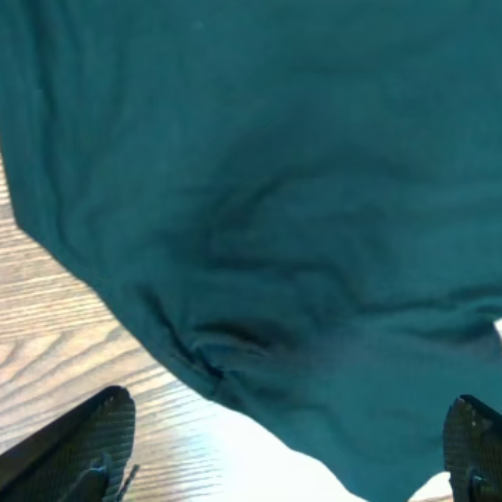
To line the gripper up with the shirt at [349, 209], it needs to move 0.034 m right.
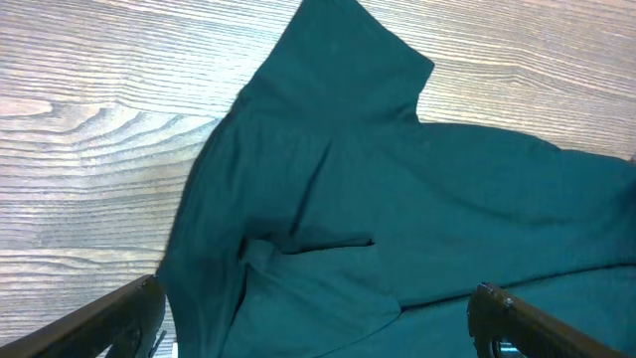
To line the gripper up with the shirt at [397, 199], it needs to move 0.087 m right.
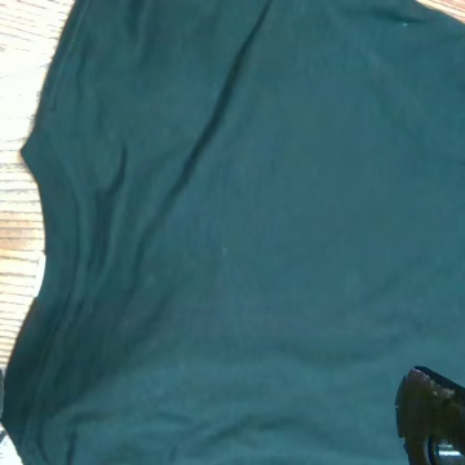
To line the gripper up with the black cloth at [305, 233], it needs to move 0.076 m right.
